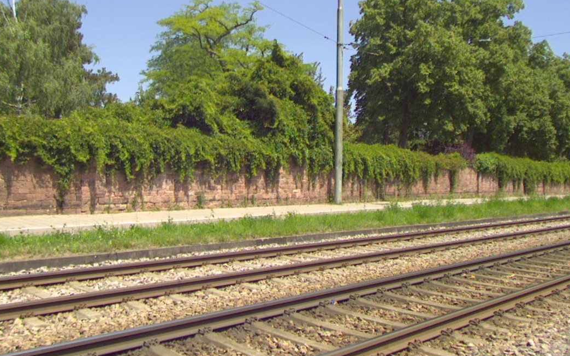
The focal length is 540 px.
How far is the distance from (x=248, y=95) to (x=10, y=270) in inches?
578

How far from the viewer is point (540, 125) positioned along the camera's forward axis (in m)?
53.8

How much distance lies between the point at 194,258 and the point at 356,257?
117 inches

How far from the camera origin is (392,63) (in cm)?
3882

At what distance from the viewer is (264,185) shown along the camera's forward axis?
825 inches

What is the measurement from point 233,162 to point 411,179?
14.1 meters

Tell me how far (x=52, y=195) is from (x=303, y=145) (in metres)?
11.1

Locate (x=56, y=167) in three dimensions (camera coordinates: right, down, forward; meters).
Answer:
(-6.13, -0.28, 13.84)

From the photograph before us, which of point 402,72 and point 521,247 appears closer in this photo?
point 521,247

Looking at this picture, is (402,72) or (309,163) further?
(402,72)

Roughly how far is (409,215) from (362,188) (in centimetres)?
946

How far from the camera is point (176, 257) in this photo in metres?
9.56

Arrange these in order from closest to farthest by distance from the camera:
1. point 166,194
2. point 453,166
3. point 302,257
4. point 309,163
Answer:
point 302,257 < point 166,194 < point 309,163 < point 453,166

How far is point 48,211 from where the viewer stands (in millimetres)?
13857

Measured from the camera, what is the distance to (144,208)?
16319 mm

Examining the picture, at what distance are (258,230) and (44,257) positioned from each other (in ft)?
16.6

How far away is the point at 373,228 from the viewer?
1472cm

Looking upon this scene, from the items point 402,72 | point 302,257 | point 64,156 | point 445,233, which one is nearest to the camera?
point 302,257

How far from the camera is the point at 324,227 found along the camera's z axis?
13.5 m

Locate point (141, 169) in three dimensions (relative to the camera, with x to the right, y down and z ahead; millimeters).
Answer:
(-4378, -246, 16139)

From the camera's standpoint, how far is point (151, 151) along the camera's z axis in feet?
53.5

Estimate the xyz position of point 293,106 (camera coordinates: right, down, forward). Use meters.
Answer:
(0.30, -2.82, 22.36)

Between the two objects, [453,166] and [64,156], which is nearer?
[64,156]
